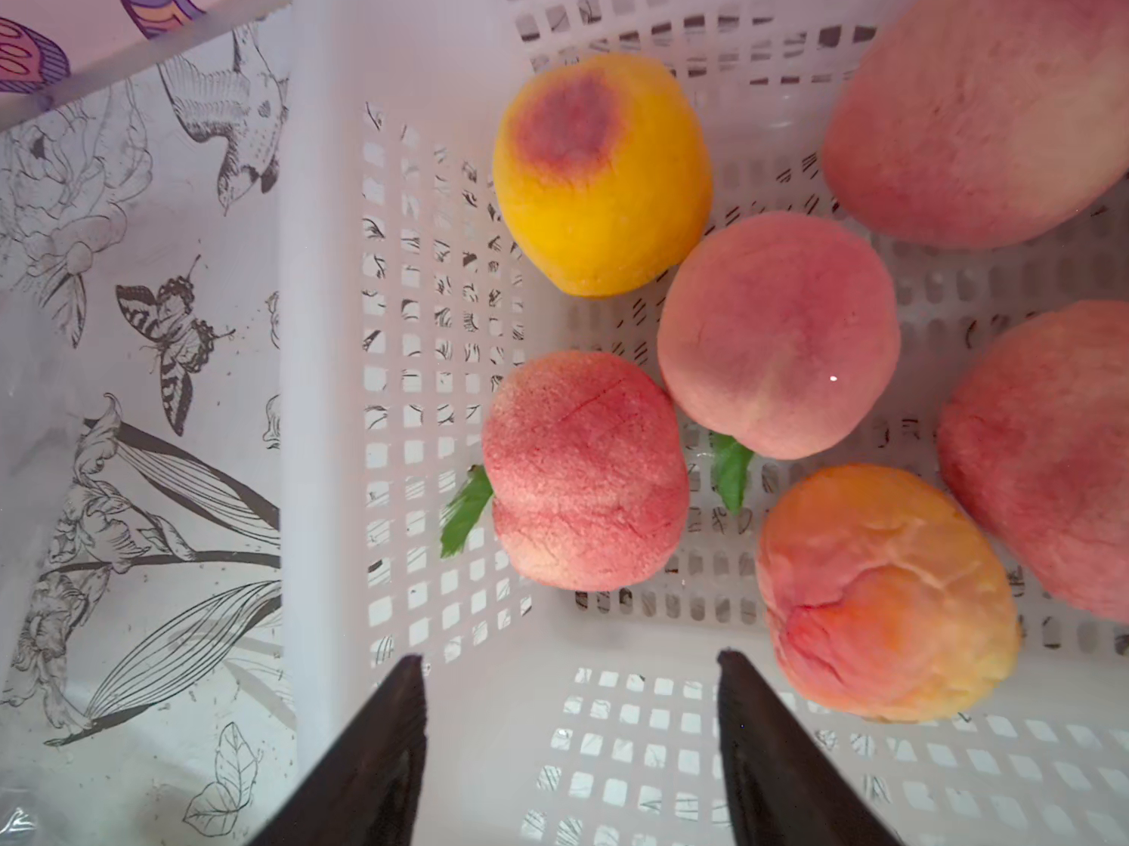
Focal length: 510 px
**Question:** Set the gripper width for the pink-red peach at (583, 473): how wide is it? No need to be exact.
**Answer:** About 6 cm

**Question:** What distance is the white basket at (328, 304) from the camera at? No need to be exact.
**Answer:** About 14 cm

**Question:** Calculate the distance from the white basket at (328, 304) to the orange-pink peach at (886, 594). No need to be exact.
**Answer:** About 16 cm

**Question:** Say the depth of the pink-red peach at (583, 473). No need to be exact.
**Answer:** About 15 cm

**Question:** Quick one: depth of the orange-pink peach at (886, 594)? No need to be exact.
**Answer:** About 12 cm

